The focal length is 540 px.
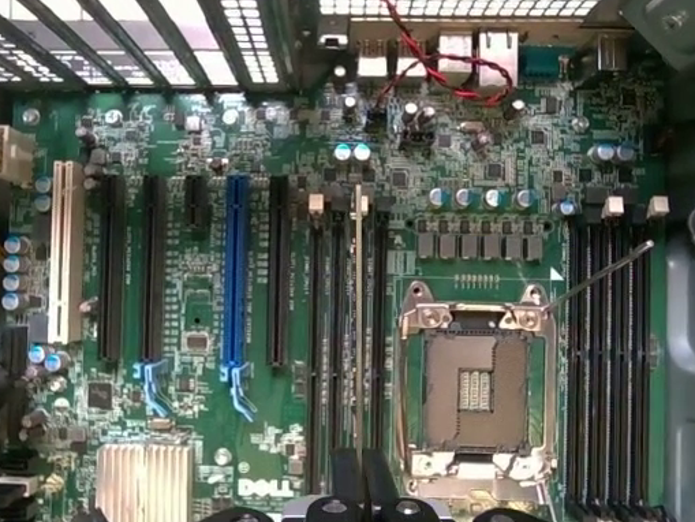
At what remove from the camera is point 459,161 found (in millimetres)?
265

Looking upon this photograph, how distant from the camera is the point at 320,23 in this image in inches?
9.20

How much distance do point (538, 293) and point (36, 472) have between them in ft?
0.856

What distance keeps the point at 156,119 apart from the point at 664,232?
254 millimetres

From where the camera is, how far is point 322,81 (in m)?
0.265

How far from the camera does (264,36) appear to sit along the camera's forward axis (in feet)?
0.664

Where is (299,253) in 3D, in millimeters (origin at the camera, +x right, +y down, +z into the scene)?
(-23, -4, 261)

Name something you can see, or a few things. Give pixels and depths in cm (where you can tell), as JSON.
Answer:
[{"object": "CPU socket", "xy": [475, 388], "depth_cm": 26.1}, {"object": "ram", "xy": [359, 340]}]

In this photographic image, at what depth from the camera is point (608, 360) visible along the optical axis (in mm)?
263

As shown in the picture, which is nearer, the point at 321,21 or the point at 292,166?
the point at 321,21

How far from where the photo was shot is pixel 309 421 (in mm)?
257

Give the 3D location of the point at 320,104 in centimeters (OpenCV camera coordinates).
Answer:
(-1.4, -7.7, 26.5)

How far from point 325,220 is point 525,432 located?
139 millimetres

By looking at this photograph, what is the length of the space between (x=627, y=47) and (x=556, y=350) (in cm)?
14.3

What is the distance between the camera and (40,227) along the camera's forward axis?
0.256 meters

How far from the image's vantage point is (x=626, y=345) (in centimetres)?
26.0

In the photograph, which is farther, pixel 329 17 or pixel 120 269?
pixel 120 269

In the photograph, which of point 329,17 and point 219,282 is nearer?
point 329,17
